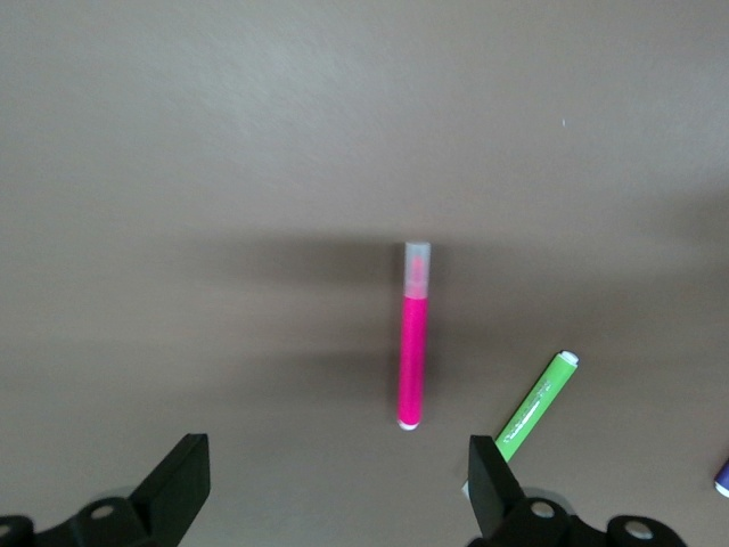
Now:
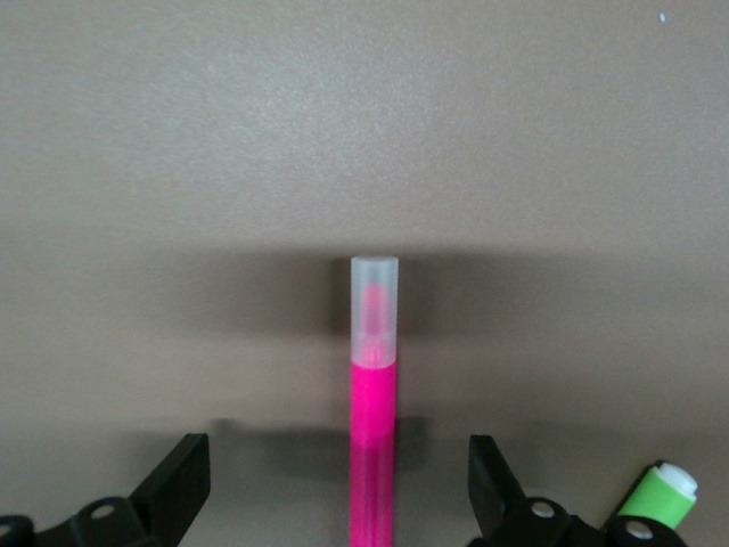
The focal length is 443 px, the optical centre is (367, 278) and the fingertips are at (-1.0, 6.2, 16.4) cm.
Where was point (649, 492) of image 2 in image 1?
[554, 367]
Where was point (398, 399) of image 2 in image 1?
[428, 317]
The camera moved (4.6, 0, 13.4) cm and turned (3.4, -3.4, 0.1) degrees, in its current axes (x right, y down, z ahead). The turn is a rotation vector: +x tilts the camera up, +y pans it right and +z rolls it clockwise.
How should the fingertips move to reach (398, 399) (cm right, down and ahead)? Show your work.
Match in image 1: (428, 317)
Lens distortion: small
Corrected for the turn = (428, 317) rotated by (-3.4, 3.4, -0.1) degrees = (456, 344)
Parallax in x = 456 - 398 = 58 px
Pixels from centre = 456 - 367 = 89 px
Depth = (focal length · move right - pixels from centre · move ahead) / parallax = (443 · 4.6 - 89 · 13.4) / 58 = (2037.8 - 1192.6) / 58 = 845.2 / 58 = 14.6 cm
Right of the camera = (x - centre x) · depth / focal length = (398 - 367) · 14.6 / 443 = 1.0 cm
Down from the camera = (y - centre y) · depth / focal length = (399 - 278) · 14.6 / 443 = 4.0 cm
Offset = (right, down, depth) - fingertips = (1.0, 4.0, 14.6) - (-1.0, 6.2, 16.4) = (2.0, -2.2, -1.8) cm
Between the fingers? no
